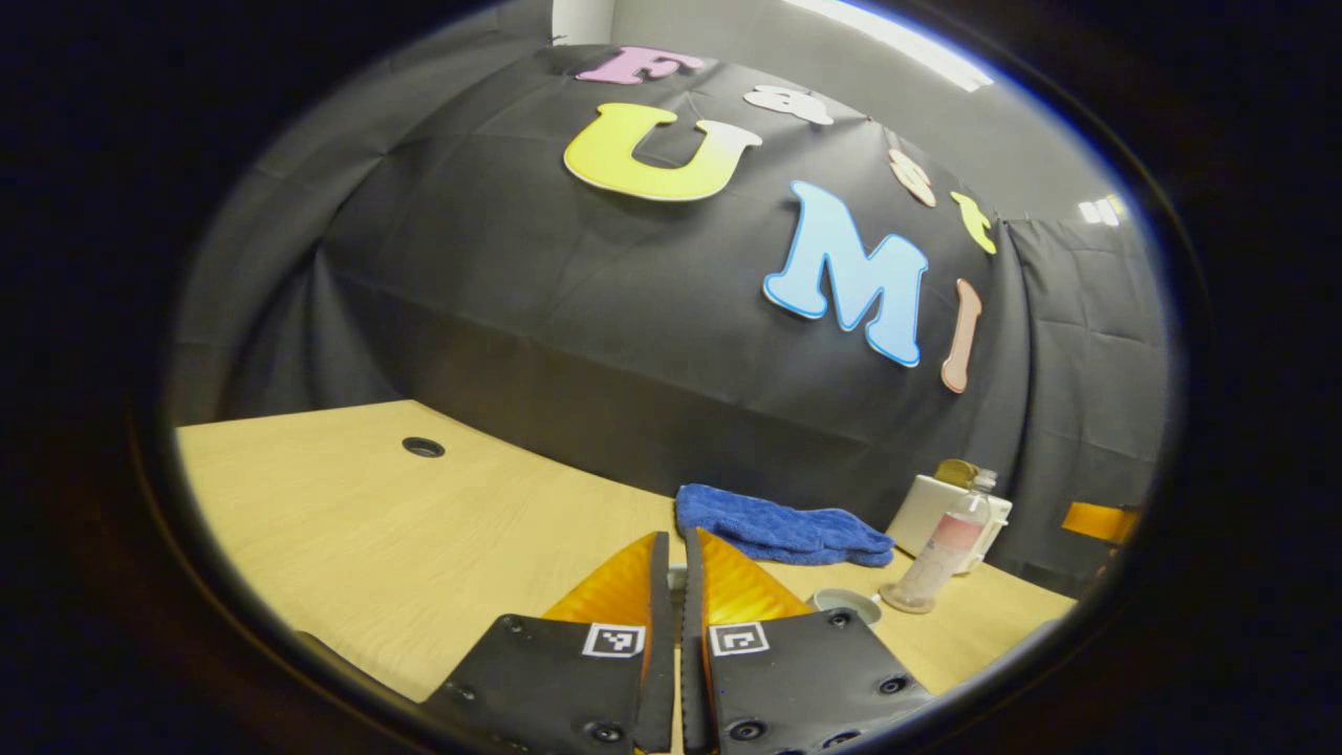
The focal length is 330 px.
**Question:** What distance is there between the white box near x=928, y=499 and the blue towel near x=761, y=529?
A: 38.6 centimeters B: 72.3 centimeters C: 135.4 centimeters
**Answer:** A: 38.6 centimeters

